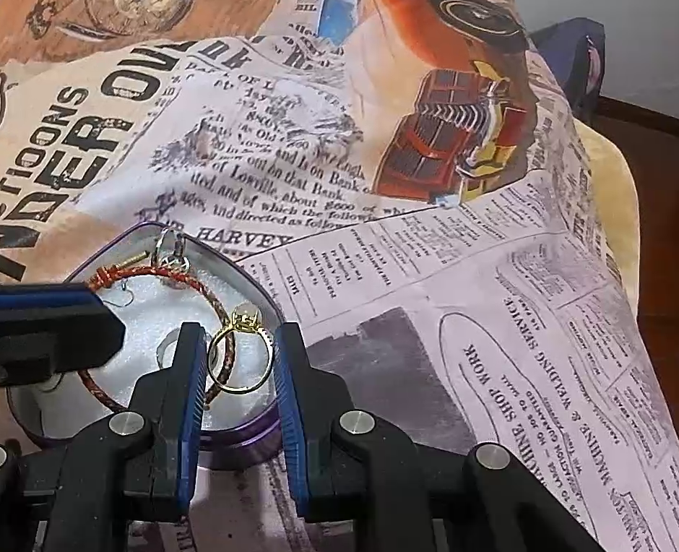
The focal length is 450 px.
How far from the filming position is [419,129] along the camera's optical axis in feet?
0.910

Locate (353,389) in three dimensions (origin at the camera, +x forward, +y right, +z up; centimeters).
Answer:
(16.3, 0.6, -4.2)

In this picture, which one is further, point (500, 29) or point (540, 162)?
point (500, 29)

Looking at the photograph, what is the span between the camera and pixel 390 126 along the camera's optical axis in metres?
0.271

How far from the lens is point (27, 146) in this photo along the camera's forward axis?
0.222m

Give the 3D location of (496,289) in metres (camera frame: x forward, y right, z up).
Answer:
(0.196, 0.072, -0.007)

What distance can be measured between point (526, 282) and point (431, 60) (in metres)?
0.313

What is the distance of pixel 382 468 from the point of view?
0.073m

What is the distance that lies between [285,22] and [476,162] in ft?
1.062

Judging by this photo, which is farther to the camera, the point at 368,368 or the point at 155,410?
the point at 368,368

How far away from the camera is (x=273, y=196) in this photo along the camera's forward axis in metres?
0.235

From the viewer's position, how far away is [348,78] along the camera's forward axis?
369 millimetres

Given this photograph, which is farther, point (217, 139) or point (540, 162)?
point (540, 162)

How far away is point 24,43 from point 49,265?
14.60 inches

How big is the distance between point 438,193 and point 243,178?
0.376 feet

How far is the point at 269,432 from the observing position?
131 millimetres

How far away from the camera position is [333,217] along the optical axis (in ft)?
0.747

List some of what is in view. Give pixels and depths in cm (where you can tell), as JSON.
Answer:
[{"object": "tin", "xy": [240, 443], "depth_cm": 12.7}, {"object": "gold ring", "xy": [240, 352]}]
